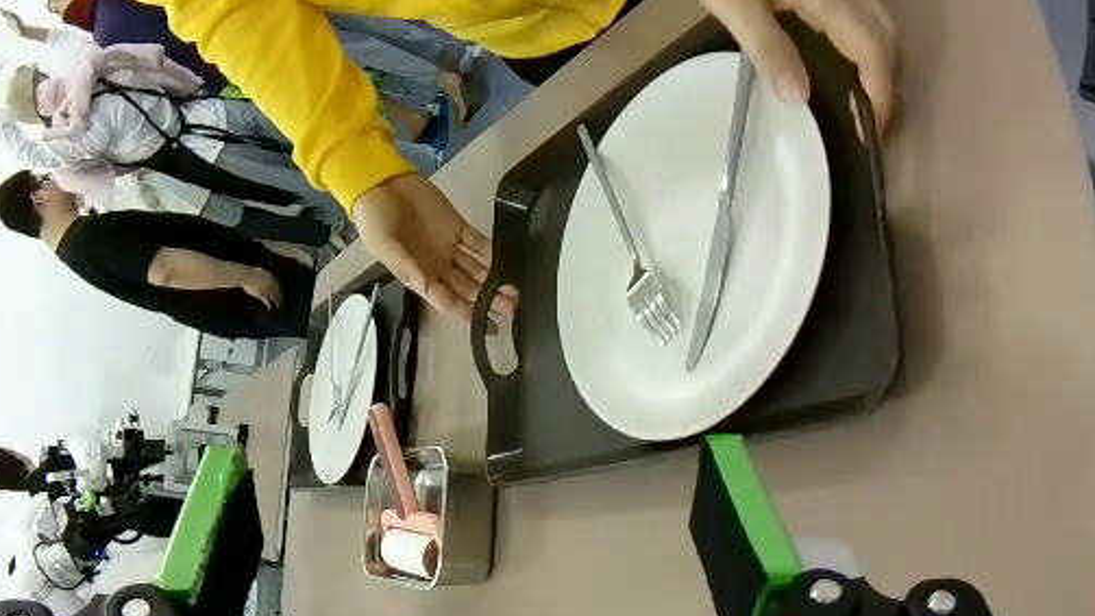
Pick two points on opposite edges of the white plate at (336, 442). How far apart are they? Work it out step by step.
Actual size: about 25.5 cm
Opposite edges: (327, 481), (358, 294)
Apparent size = sqrt((358 - 327)^2 + (481 - 294)^2) = 190 px
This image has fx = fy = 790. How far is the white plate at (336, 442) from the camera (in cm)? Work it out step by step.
Distance = focal length * actual size / apparent size = 790 * 25.5 / 190 = 106.0 cm
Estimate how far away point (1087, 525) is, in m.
0.248
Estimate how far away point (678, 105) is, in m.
0.534
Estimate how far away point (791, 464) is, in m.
0.405
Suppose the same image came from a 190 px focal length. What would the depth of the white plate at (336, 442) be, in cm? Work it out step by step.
Distance = focal length * actual size / apparent size = 190 * 25.5 / 190 = 25.5 cm
